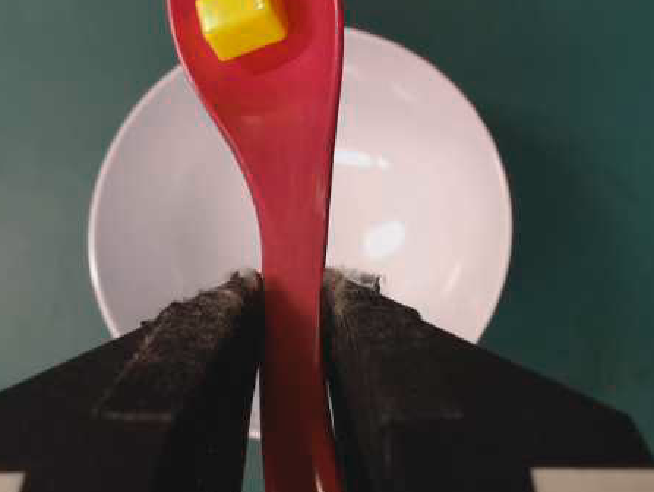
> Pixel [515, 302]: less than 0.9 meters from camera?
yes
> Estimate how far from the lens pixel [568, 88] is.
0.412 meters
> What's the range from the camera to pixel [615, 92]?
0.410 meters
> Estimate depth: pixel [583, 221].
0.400 meters
